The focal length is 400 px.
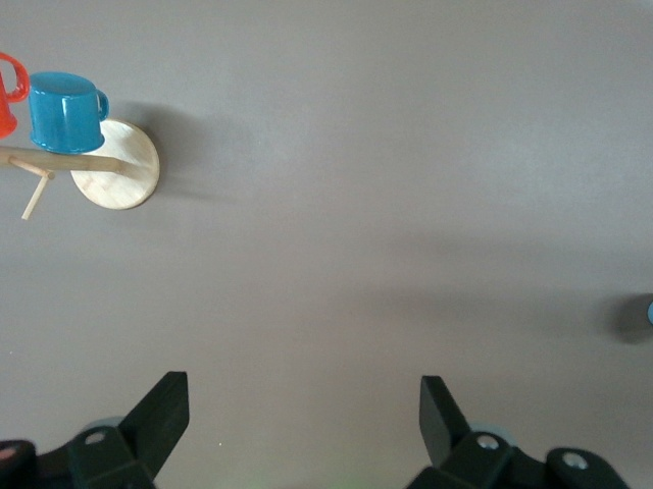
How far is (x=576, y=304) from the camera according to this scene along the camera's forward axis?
619 mm

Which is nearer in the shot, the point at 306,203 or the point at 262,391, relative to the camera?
the point at 306,203

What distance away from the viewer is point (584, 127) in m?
0.573

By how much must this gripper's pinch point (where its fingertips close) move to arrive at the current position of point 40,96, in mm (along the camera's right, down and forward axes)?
(-297, -224, 251)

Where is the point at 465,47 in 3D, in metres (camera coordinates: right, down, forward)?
(0.193, -0.286, 0.556)

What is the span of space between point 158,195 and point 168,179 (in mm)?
29

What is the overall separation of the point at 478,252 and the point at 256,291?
349 mm

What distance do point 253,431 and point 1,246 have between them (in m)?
0.500

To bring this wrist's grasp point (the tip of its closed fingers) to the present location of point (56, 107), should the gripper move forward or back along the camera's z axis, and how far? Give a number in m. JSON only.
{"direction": "forward", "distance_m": 0.261}

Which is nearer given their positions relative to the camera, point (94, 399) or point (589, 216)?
point (589, 216)

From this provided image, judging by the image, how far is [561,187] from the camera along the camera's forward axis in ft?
1.931

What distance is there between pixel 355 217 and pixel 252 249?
0.165 m

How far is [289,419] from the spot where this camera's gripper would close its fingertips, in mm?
546

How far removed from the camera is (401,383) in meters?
0.646

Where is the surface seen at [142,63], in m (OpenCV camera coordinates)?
(-0.270, -0.268, 0.565)

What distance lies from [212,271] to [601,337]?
62.8cm

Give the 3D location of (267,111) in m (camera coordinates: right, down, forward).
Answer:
(-0.090, -0.200, 0.574)

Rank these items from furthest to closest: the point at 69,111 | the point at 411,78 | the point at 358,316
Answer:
the point at 358,316 > the point at 411,78 > the point at 69,111

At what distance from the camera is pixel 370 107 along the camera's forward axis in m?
0.572

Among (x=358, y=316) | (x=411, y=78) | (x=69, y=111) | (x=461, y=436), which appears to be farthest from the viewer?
(x=358, y=316)

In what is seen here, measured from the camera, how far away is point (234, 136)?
58.1 cm

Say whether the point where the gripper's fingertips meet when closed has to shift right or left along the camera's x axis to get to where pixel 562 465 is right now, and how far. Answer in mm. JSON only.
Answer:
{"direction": "right", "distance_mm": 66}

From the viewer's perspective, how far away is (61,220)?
0.607 m

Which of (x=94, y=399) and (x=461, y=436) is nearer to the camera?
(x=461, y=436)

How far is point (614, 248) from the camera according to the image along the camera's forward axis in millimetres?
603

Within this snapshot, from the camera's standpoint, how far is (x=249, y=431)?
2.180 feet

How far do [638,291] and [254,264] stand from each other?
602mm
